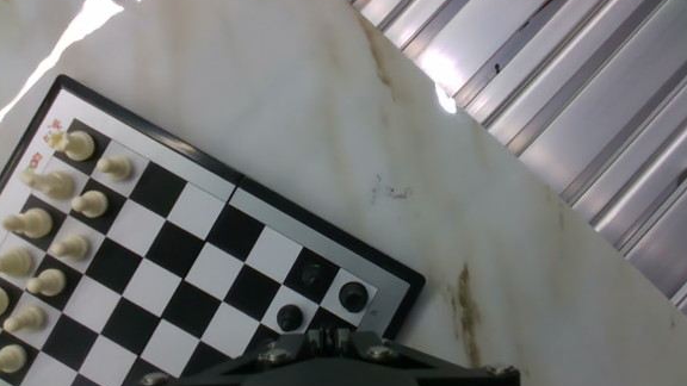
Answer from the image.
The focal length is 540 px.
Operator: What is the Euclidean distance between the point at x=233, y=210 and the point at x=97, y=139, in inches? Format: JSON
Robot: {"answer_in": 3.1}
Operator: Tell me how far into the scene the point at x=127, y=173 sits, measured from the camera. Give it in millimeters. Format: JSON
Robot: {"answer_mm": 277}
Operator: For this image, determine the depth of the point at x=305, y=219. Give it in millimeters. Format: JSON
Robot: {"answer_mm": 279}
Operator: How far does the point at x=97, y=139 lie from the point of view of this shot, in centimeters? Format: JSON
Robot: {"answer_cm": 27.8}
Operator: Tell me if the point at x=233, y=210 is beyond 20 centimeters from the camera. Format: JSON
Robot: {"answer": true}
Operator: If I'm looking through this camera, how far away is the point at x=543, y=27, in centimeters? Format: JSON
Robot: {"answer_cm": 30.2}
